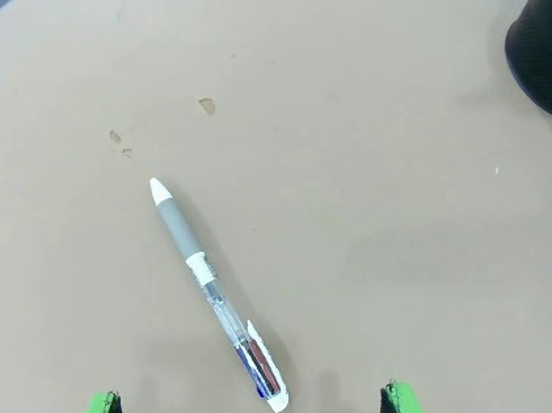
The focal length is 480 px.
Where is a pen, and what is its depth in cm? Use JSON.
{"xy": [245, 341], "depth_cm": 23.8}
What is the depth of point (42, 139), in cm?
27.5
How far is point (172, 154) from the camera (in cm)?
26.1
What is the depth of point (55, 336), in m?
0.259
